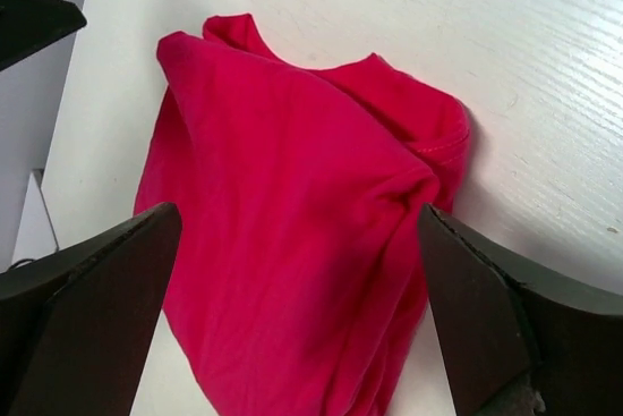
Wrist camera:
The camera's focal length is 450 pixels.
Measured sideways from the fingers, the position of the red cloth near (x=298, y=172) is 0.4 cm to the left.
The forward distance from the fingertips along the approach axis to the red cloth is 6.3 cm.
